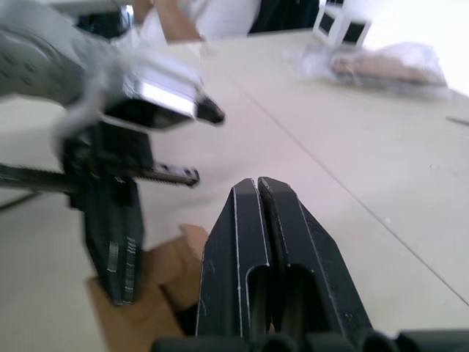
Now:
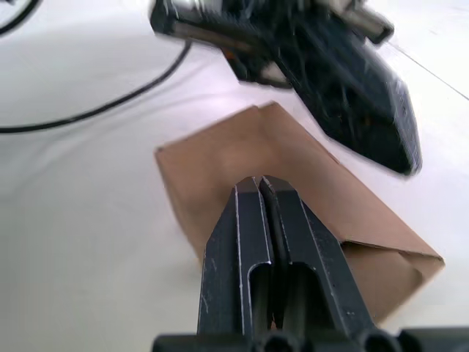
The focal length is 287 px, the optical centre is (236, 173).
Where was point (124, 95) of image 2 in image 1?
hidden
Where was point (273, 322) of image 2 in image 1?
on the gripper
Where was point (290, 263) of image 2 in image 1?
on the gripper
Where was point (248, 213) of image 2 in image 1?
on the gripper
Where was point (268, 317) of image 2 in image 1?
on the gripper
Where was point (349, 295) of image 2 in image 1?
on the gripper
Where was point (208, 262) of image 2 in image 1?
on the gripper
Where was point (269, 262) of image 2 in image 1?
on the gripper
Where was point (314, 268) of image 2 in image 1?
on the gripper
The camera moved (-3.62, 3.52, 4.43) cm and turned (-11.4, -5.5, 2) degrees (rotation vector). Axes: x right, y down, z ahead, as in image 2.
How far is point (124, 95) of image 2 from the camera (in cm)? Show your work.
In image 1: hidden, so can't triangulate
Depth by eye ≈ 23.0 cm
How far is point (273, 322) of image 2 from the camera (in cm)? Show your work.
In image 1: it moves with the camera, so can't triangulate
Depth by eye ≈ 6.5 cm
